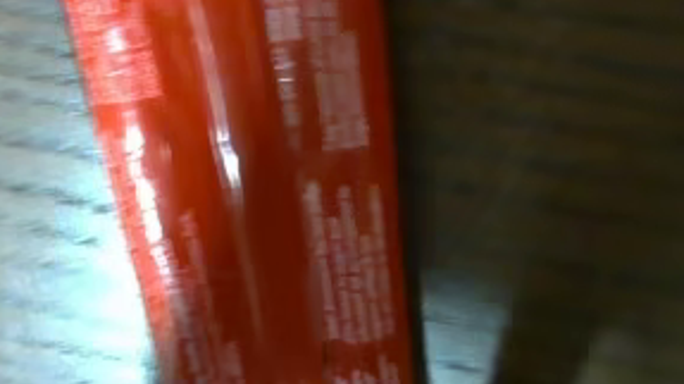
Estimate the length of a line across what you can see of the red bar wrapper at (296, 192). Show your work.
Actual size ≈ 2.9 cm
Endpoints: (122, 223), (394, 175)
Size in the image = √((394 − 122)² + (223 − 175)²) = 276 px
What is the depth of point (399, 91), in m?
0.079
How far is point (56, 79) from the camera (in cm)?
8.6
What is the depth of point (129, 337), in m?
0.098
